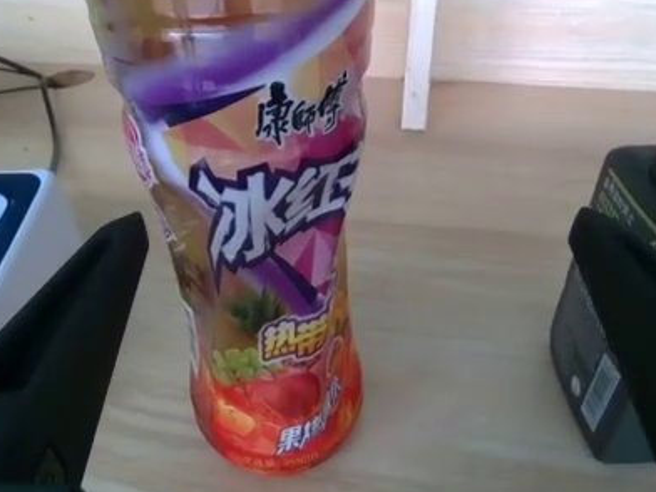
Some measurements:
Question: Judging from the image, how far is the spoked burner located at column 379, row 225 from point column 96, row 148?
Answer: This photo doesn't show any spoked burner.

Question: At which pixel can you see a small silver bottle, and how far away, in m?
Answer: This image doesn't seem to have a small silver bottle in it.

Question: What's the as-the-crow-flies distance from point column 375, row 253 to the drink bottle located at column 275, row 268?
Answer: Best guess: 0.154 meters.

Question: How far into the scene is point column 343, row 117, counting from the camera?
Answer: Its depth is about 0.119 meters.

